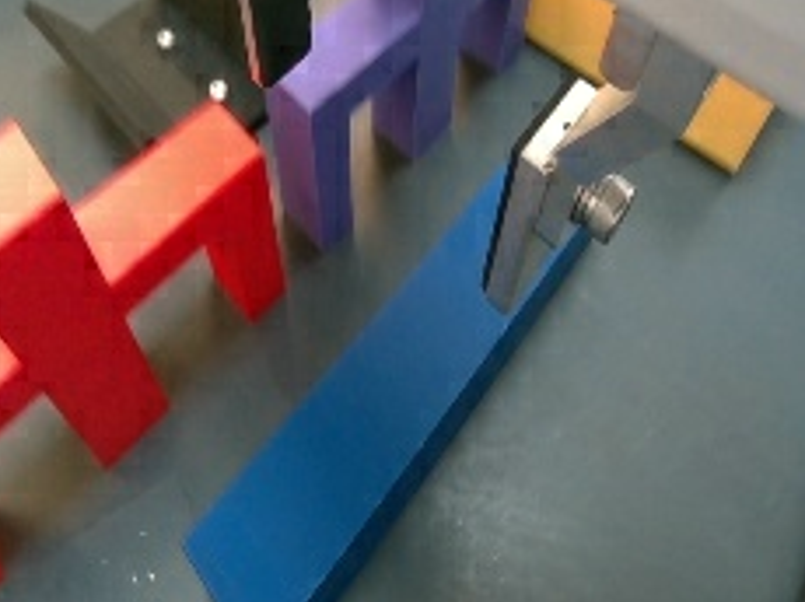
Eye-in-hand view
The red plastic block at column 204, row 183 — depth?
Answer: 190 mm
